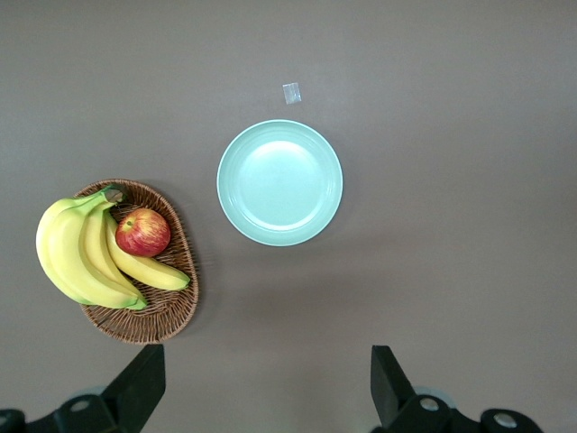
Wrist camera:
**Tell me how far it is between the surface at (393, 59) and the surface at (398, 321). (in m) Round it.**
0.43 metres

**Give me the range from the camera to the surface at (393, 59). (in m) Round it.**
0.54 metres

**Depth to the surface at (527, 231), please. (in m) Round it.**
0.58 metres

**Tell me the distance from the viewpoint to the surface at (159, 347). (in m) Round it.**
0.15 metres

